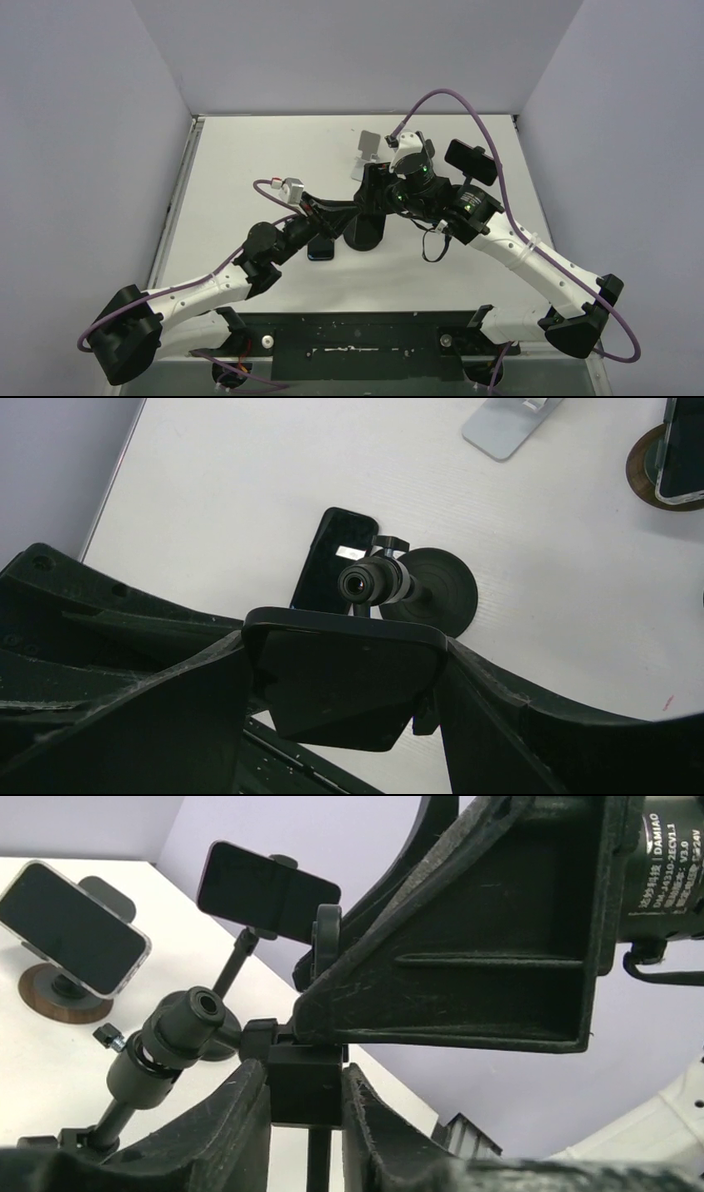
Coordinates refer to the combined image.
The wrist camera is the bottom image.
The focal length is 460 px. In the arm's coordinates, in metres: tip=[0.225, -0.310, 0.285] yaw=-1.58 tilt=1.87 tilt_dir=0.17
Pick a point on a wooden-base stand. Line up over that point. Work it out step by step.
Wooden-base stand: pixel (58, 1005)
Going straight down, the gripper lands at: (306, 1069)
Gap right in the picture ≈ -0.159 m
Gap up in the picture ≈ 0.287 m
Picture right, in the arm's axes = (cos(yaw), sin(yaw)) = (cos(-1.58), sin(-1.58)) = (-0.009, -1.000)
Picture up, in the arm's axes = (-sin(yaw), cos(yaw)) = (1.000, -0.009)
Move = gap right × picture right + gap up × picture up = -0.159 × (-0.009, -1.000) + 0.287 × (1.000, -0.009) = (0.288, 0.156) m
Goal = tip + move = (0.225, -0.310) + (0.288, 0.156) = (0.513, -0.154) m
Length of the move = √(0.288² + 0.156²) = 0.328 m
Lined up already (within 0.02 m)? 0.328 ≥ 0.02, so no
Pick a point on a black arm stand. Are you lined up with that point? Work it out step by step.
Black arm stand: pixel (236, 961)
Going straight down, the gripper lands at: (306, 1069)
Gap right in the picture ≈ -0.018 m
Gap up in the picture ≈ 0.360 m
Picture right, in the arm's axes = (cos(yaw), sin(yaw)) = (cos(-1.58), sin(-1.58)) = (-0.009, -1.000)
Picture up, in the arm's axes = (-sin(yaw), cos(yaw)) = (1.000, -0.009)
Move = gap right × picture right + gap up × picture up = -0.018 × (-0.009, -1.000) + 0.360 × (1.000, -0.009) = (0.360, 0.015) m
Goal = tip + move = (0.225, -0.310) + (0.360, 0.015) = (0.585, -0.295) m
Length of the move = √(0.360² + 0.015²) = 0.360 m
Lined up (within 0.02 m)? 0.360 ≥ 0.02, so no
